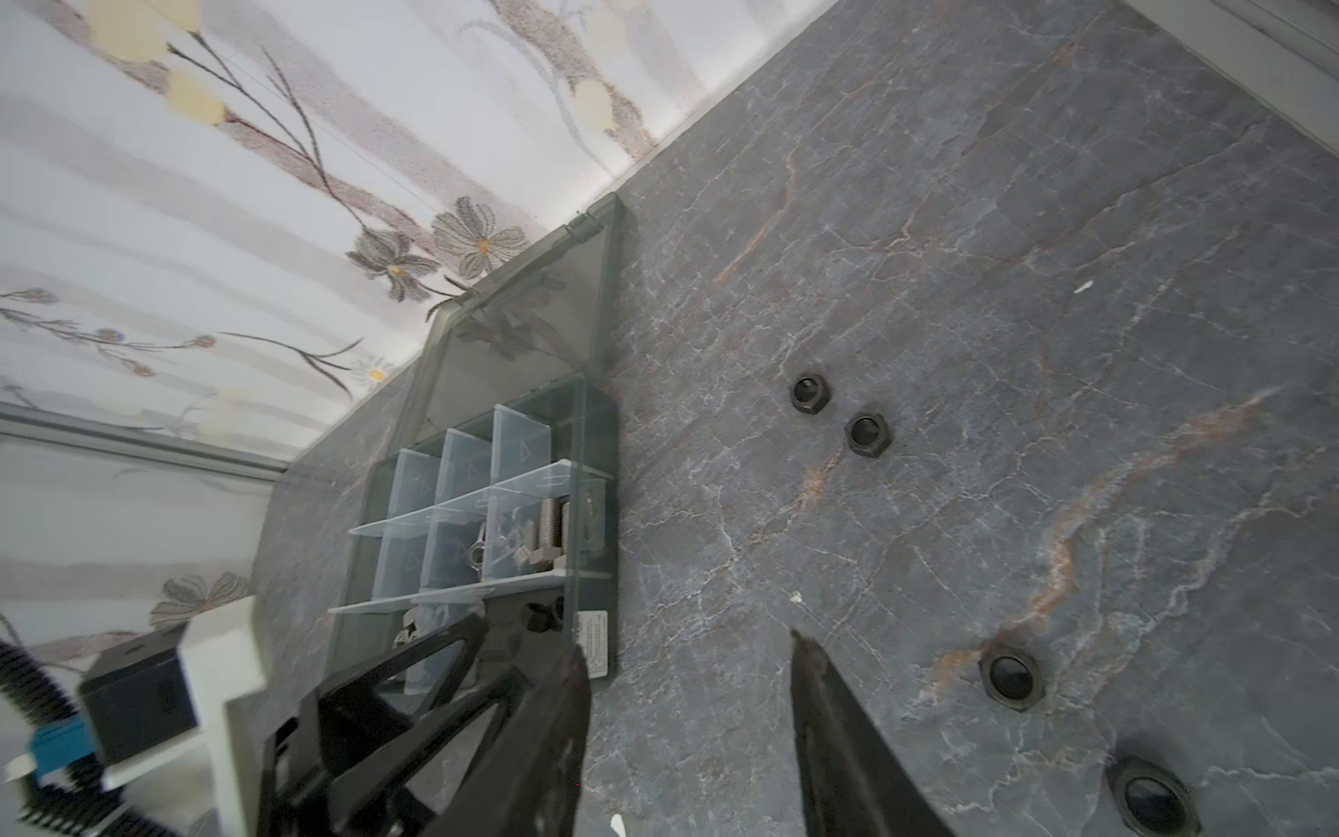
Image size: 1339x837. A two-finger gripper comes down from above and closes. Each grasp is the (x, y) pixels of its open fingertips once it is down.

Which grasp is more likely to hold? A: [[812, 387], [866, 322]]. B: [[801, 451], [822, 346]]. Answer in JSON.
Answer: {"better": "B", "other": "finger_hits_object"}

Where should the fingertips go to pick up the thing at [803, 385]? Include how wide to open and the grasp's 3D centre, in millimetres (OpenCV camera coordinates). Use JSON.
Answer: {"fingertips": [[785, 425], [840, 368]], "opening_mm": 45, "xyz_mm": [75, -3, 284]}

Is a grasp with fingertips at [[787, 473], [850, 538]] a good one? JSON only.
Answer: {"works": false, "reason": "misses"}

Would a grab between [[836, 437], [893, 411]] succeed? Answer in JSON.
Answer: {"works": true}

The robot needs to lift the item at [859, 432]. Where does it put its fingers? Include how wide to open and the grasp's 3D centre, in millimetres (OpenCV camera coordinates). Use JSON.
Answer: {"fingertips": [[838, 465], [902, 410]], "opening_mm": 43, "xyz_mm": [100, 19, 258]}

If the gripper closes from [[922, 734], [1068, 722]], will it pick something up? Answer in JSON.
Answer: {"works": false, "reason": "slips"}

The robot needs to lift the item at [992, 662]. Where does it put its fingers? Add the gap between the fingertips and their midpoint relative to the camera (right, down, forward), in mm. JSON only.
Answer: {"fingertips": [[1002, 603], [1020, 756]], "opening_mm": 53, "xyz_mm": [134, 107, 196]}

